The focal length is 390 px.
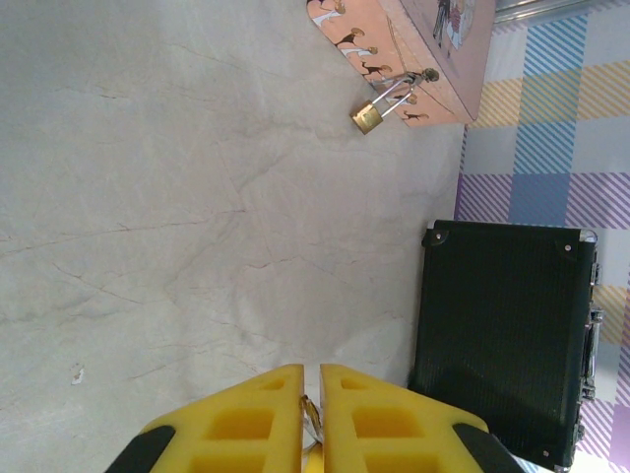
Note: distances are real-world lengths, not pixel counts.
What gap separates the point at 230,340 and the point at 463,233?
366 millimetres

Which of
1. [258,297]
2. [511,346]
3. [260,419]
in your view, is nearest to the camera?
[260,419]

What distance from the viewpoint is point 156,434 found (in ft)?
0.199

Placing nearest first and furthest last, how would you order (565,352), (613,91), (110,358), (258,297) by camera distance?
1. (110,358)
2. (258,297)
3. (565,352)
4. (613,91)

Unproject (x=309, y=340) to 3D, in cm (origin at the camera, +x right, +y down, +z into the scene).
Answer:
(0.0, 10.5, 39.8)

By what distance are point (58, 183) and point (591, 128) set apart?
0.738m

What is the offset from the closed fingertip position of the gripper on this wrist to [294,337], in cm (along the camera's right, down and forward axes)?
(-1.5, 6.2, 28.7)

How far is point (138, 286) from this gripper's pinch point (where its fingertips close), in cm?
19.6

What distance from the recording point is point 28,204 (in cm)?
20.2

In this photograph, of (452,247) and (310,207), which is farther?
(452,247)

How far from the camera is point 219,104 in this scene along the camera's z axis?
288 mm

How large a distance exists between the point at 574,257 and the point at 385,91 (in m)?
0.295

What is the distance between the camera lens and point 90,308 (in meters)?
0.231

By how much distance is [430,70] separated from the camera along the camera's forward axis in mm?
384

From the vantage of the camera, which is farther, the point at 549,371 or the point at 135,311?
the point at 549,371

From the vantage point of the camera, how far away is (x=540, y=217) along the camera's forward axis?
0.657 meters

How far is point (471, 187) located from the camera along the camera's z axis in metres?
0.734

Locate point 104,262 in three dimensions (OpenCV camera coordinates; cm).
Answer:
(-12.5, 1.5, 23.5)

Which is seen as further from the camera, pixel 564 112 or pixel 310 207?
pixel 564 112

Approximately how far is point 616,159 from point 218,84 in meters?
0.631

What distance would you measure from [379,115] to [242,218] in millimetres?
202

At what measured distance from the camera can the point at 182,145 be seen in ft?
0.881

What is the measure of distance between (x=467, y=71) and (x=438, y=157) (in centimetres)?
18.3

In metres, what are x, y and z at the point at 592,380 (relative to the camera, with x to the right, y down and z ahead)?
(0.353, 0.178, 0.478)

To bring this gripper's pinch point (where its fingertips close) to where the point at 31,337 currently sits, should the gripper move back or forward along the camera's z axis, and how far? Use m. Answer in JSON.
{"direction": "forward", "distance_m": 0.116}

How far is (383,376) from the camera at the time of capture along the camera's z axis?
20.96 inches

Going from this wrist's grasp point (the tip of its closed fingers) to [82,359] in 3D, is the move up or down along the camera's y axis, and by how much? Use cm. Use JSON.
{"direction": "down", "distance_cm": 3.8}
